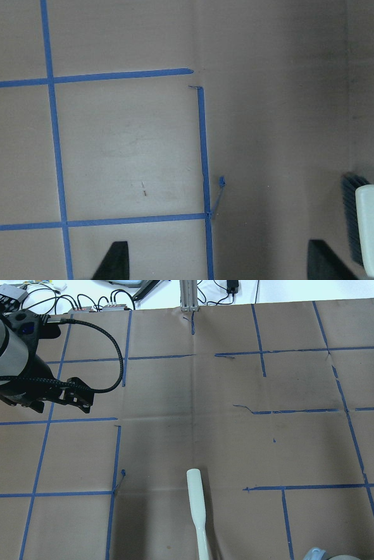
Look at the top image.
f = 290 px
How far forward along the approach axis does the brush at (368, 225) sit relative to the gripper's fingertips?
Approx. 262 millimetres

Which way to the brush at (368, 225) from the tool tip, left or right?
Right

